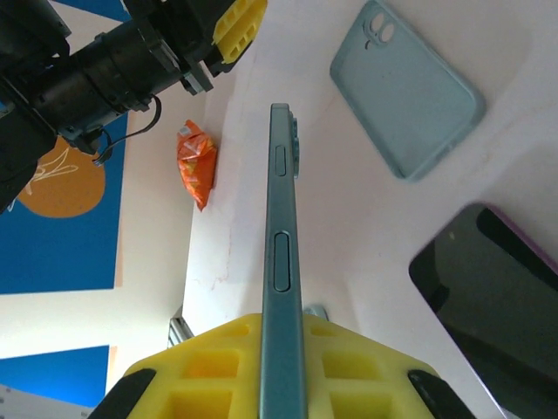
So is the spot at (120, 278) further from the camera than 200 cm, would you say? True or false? false
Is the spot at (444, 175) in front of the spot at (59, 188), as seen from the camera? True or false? true
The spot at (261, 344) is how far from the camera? 7.3 cm
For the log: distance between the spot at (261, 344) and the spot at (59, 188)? 68.7 cm
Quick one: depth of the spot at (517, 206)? 18.6 cm
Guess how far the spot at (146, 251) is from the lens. 72.7 cm
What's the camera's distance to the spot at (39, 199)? 61.5 cm
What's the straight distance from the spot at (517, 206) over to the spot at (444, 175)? 4.9 cm
